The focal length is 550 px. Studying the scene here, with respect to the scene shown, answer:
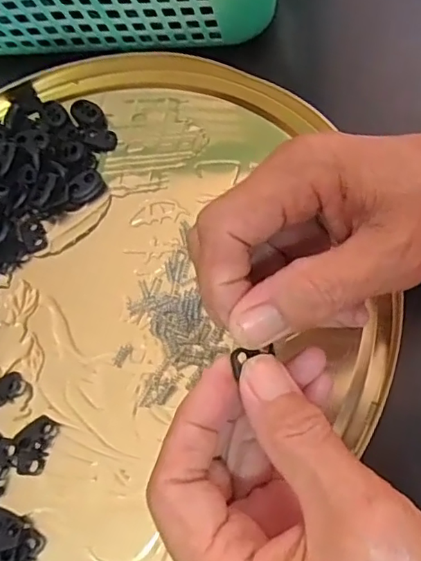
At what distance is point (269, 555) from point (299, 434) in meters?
0.034

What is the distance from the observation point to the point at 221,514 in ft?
0.561

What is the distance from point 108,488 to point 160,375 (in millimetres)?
55

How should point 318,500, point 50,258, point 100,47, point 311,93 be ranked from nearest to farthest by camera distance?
1. point 318,500
2. point 50,258
3. point 100,47
4. point 311,93

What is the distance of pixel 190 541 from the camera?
164mm

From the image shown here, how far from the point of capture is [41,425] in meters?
0.284

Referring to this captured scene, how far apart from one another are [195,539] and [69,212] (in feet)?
0.693

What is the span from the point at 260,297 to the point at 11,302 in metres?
0.175

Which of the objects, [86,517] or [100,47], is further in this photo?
[100,47]

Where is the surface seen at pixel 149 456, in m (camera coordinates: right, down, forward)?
(-0.027, 0.082, 0.271)

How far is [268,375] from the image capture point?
0.189 m

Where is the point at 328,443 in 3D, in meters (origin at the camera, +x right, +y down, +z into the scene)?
(0.037, 0.050, 0.170)

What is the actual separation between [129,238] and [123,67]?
0.117 m

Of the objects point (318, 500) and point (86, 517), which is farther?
point (86, 517)

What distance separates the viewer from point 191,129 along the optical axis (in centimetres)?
32.8

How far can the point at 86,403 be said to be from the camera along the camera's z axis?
28.4 cm

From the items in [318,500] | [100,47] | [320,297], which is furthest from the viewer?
[100,47]

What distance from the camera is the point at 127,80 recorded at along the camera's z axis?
1.151 feet

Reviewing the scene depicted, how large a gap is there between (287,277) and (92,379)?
0.141 meters

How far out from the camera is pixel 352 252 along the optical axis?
0.183m

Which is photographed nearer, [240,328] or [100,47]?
[240,328]

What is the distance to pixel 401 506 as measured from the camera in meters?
0.157

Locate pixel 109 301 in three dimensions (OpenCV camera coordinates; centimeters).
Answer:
(-5.2, 1.1, 30.1)
